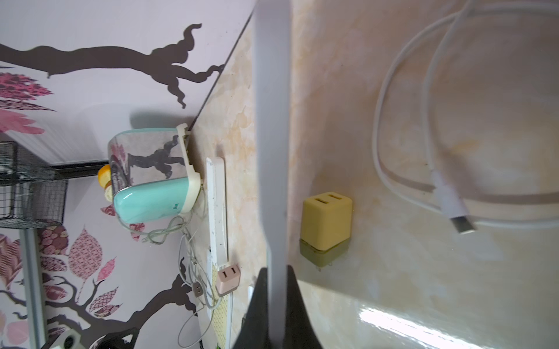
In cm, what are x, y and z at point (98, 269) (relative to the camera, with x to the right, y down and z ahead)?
(-63.5, 34.8, 71.5)

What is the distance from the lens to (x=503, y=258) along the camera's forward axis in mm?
102

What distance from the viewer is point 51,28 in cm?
27.1

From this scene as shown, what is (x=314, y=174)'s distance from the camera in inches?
8.01

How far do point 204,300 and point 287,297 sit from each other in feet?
2.29

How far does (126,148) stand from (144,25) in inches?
10.73

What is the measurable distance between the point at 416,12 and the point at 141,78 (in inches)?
17.89

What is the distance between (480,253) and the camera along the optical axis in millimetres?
109

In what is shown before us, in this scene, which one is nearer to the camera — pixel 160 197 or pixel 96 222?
pixel 160 197

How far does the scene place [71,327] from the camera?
2.130ft

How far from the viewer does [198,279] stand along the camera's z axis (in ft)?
2.21

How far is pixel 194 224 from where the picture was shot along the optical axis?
0.64 meters

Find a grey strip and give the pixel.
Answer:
(272, 121)

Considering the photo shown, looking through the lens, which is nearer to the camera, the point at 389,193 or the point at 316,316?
the point at 389,193

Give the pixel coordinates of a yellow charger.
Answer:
[327, 223]

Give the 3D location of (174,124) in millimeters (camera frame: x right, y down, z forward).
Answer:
(-300, -122, 597)

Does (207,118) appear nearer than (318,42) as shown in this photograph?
No

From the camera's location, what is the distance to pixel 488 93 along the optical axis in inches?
3.99

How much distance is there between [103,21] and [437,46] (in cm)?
39.5
